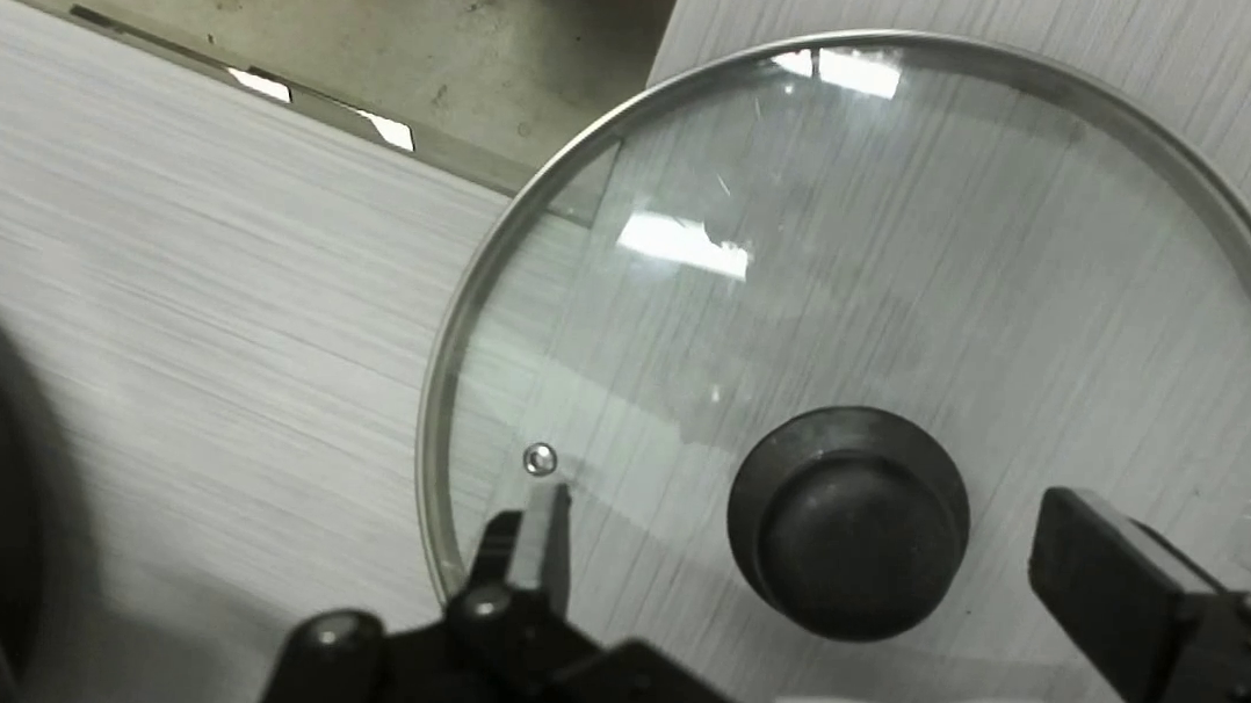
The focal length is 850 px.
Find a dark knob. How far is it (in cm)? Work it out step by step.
Location: (846, 517)
Edges: (740, 466), (954, 573)
Apparent size = √((954 − 740)² + (573 − 466)²) = 239 px
Real size ≈ 5.9 cm
Distance = focal length × real size ÷ apparent size = 850 × 5.9 ÷ 239 = 21.0 cm
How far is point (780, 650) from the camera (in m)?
0.27
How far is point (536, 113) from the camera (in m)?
0.25
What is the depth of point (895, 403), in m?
0.25
